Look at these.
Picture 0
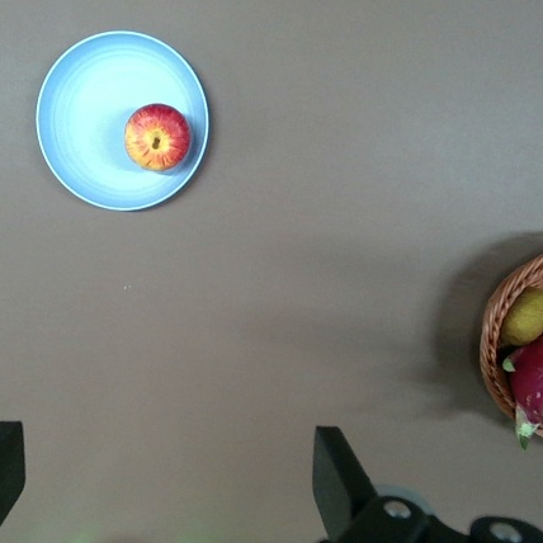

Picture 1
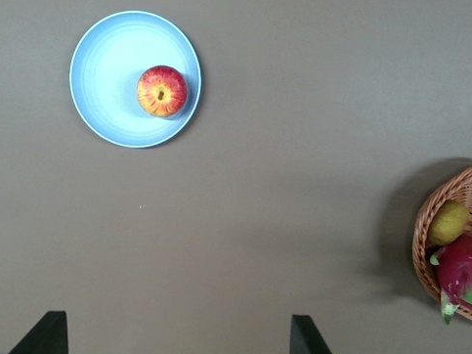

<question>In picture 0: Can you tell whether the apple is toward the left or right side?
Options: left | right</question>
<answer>left</answer>
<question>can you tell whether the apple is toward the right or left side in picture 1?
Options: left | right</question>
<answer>left</answer>
